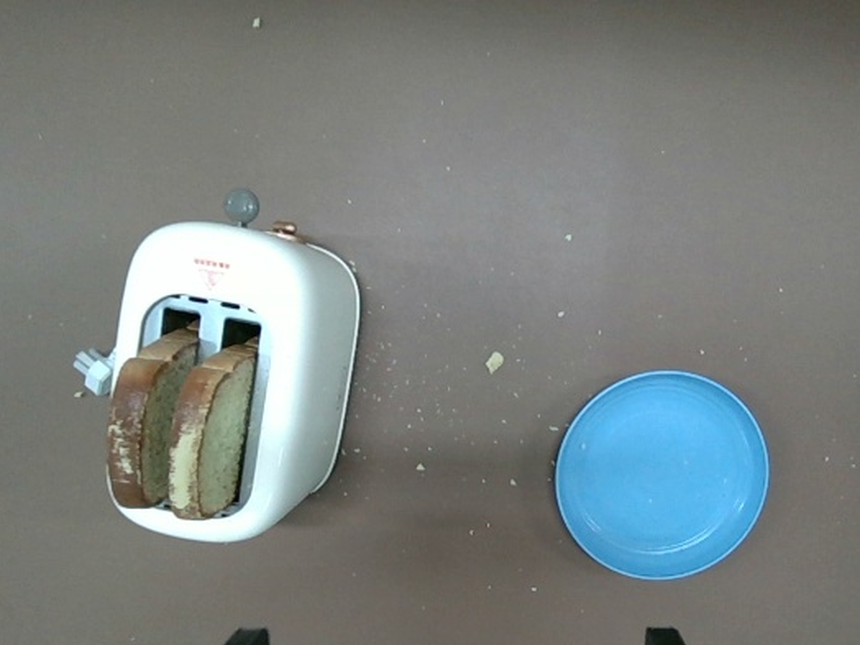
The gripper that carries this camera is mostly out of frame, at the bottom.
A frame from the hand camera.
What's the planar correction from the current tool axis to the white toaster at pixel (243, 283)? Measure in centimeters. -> 16.0 centimeters to the left / 11.8 centimeters up
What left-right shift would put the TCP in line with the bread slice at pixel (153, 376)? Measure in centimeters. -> 19.8 centimeters to the left
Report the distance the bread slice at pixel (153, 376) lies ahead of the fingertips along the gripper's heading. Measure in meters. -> approximately 0.222 meters
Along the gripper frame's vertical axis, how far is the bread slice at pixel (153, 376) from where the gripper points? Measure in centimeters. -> 5.8 centimeters up
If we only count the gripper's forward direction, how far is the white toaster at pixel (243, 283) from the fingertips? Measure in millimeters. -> approximately 268 millimeters
